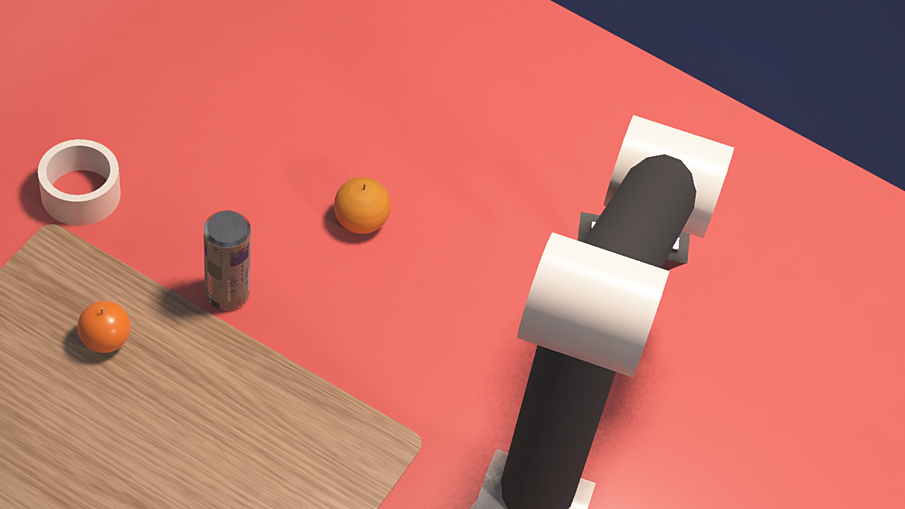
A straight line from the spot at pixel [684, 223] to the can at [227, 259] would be 0.54 metres long.
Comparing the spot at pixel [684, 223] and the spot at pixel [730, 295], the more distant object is the spot at pixel [730, 295].
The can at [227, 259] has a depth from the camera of 2.01 metres.
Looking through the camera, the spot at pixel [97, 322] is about 2.00 metres away.
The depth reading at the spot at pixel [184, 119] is 2.26 metres.
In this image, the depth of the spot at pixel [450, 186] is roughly 2.24 metres.
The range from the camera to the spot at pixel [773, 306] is 2.18 metres.
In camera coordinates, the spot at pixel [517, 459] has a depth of 1.76 metres.
